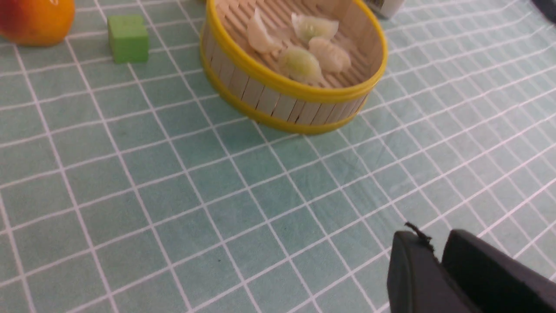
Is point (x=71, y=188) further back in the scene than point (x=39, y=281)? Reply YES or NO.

YES

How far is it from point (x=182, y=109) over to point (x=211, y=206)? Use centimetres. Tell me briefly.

About 11.8 cm, straight-line.

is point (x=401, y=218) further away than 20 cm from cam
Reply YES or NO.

YES

